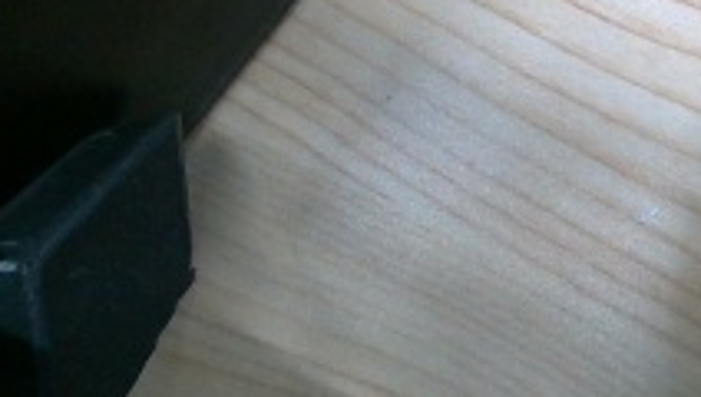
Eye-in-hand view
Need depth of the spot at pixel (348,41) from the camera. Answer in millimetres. 117
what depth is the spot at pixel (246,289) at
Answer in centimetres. 10.3
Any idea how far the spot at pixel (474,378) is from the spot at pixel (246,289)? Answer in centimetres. 3.3
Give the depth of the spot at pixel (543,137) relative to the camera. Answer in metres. 0.108
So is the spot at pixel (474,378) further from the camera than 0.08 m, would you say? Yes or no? yes
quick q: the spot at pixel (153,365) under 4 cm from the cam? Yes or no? no
